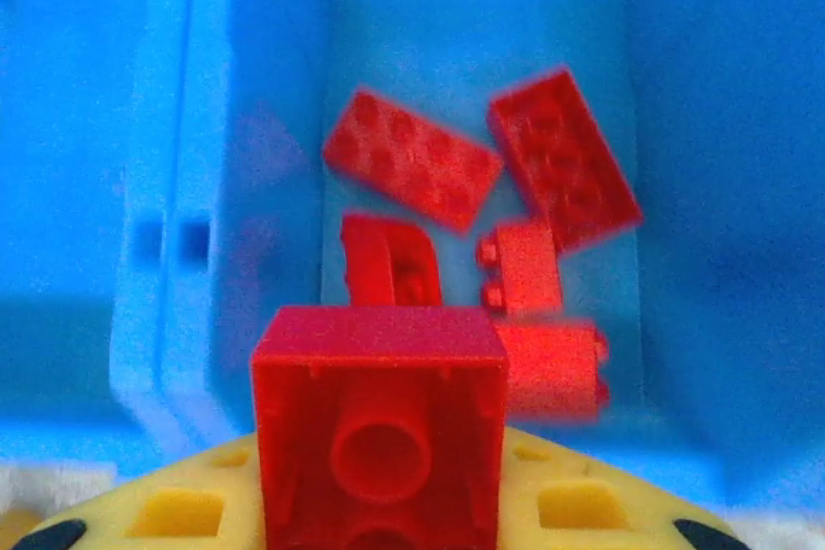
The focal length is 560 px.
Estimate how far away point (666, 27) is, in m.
0.19
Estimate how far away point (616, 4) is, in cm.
22.9
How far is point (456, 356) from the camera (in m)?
0.06
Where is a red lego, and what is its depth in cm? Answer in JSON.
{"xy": [416, 162], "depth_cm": 21.5}
